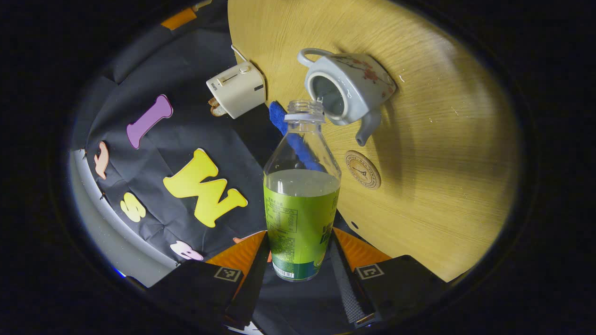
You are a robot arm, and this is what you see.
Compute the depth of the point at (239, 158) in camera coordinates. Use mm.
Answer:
571 millimeters.
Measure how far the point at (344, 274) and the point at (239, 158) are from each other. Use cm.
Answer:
58.2 centimeters.
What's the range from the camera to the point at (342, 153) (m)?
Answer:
0.302 meters.
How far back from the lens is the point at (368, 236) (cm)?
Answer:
50.3 centimeters.
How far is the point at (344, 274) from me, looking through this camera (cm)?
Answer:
6.5 centimeters.
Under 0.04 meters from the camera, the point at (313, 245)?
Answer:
No.
